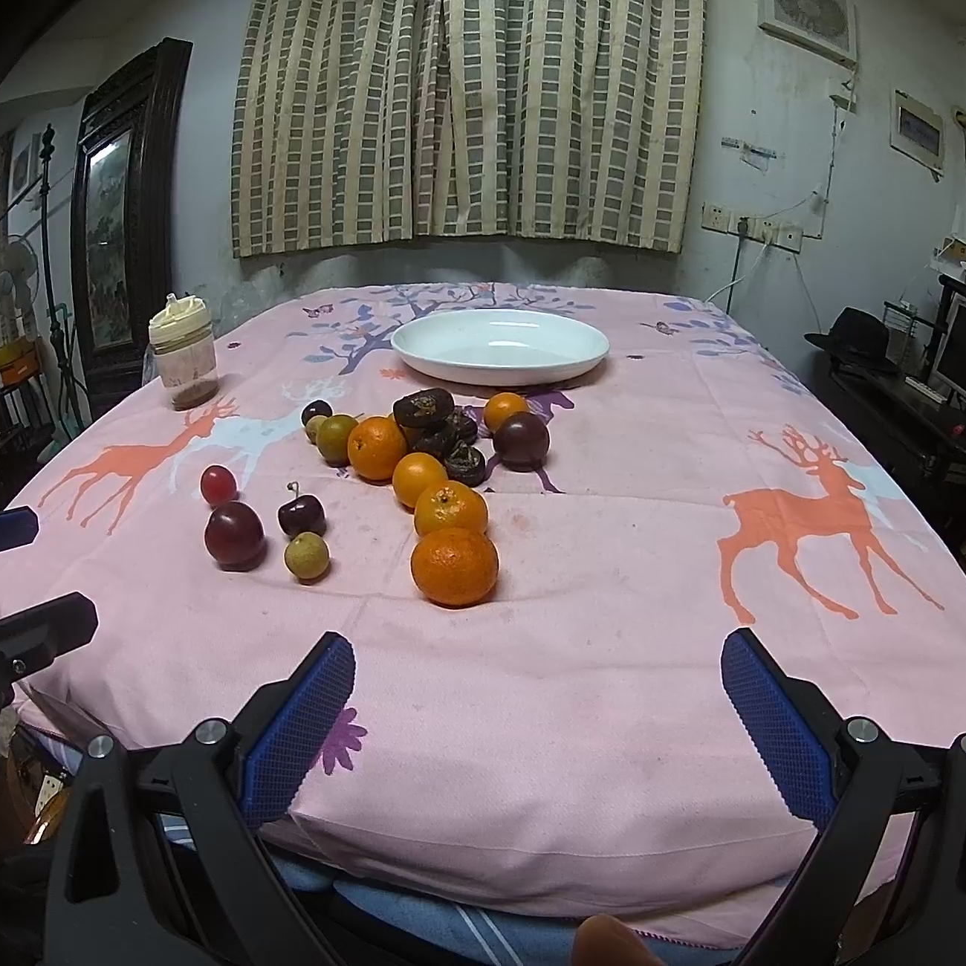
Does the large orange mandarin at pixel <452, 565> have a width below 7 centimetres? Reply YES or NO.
YES
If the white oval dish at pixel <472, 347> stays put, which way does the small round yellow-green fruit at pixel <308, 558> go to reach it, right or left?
Right
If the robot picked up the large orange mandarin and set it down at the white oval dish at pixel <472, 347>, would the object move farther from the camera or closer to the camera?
Farther
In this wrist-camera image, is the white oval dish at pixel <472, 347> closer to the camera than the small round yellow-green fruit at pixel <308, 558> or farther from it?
Farther
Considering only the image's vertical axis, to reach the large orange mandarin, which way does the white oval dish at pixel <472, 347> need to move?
Down
